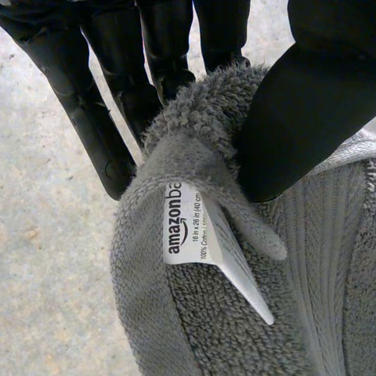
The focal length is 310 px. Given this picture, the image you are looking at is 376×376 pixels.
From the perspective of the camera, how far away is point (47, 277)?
65.1 cm

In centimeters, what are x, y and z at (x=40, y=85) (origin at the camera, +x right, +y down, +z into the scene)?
(-33.0, -23.1, 71.2)

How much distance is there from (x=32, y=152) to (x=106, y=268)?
0.972 ft

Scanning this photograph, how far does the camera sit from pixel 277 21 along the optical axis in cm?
97.6

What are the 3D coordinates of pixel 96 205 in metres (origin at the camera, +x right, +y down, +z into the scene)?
(-0.204, 0.040, 0.703)

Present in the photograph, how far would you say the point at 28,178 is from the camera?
26.47 inches

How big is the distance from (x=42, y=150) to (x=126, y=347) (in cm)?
46.6

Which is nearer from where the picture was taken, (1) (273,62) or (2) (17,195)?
(2) (17,195)

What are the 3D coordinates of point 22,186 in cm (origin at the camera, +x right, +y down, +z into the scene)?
(-34.6, -0.4, 66.7)

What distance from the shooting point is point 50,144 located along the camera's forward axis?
69.7cm

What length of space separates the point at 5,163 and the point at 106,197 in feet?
0.701

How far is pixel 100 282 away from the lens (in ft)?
2.223

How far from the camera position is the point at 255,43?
0.934 m

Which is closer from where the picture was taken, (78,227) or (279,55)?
(78,227)

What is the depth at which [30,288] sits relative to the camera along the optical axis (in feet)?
2.092

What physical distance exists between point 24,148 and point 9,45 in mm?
236

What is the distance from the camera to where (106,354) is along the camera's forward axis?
65.4cm

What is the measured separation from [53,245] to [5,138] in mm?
247

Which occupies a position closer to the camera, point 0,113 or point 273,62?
point 0,113

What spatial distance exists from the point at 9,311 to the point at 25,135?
36.1 centimetres

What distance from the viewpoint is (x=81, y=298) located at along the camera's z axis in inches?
26.01
